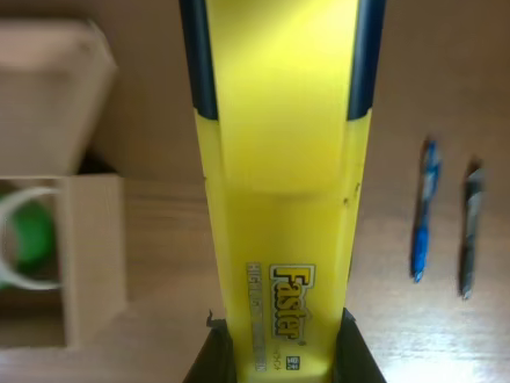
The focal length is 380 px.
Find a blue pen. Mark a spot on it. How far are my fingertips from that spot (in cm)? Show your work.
Where the fingertips would meet: pixel (285, 338), depth ≈ 9.5 cm
Blue pen: pixel (430, 165), depth ≈ 37.7 cm
Ahead = object depth - fingertip depth = 37.7 - 9.5 = 28.2 cm
Right of the fingertips ≈ 14.5 cm
Down from the fingertips ≈ -6.9 cm
Distance = sqrt(ahead^2 + right^2 + down^2) = sqrt(28.2^2 + 14.5^2 + (-6.9)^2) = 32.5 cm
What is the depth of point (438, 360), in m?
0.400
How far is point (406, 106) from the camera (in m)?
0.375
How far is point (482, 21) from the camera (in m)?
0.370
